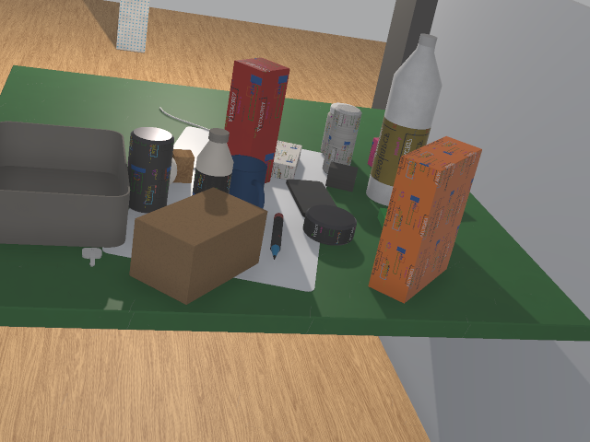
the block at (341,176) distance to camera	4.7 feet
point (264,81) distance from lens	4.2 feet
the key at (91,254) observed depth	3.5 feet
